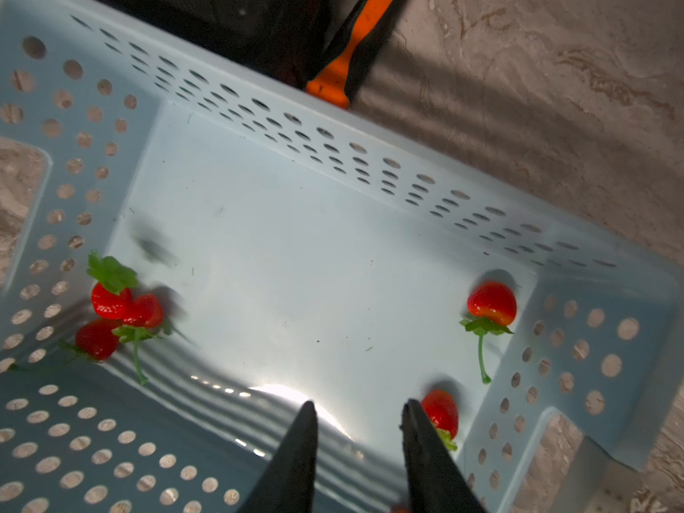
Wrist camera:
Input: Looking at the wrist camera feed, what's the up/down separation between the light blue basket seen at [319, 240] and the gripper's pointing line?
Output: up: 1.2cm
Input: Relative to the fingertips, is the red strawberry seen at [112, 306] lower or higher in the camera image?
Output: higher
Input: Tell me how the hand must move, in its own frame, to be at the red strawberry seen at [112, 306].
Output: left: 16.4cm, down: 2.3cm, forward: 8.9cm
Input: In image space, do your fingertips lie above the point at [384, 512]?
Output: yes
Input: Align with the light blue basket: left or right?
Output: left
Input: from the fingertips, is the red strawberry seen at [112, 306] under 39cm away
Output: yes
